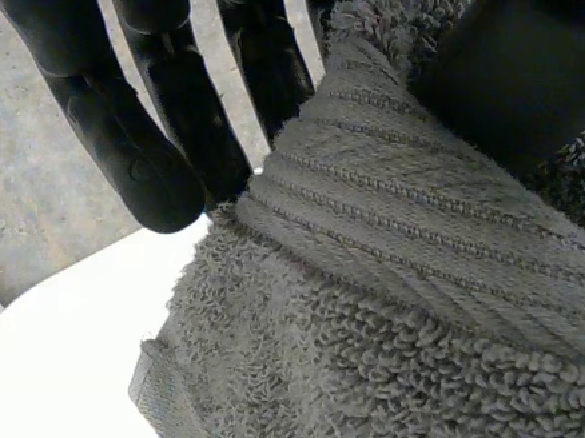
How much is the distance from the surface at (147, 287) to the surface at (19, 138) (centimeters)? 27.5
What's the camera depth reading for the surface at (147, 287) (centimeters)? 48.0
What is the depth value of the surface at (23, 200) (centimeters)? 63.4
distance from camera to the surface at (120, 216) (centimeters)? 66.3
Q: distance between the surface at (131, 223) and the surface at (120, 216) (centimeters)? 1.5
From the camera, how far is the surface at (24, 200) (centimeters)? 63.5
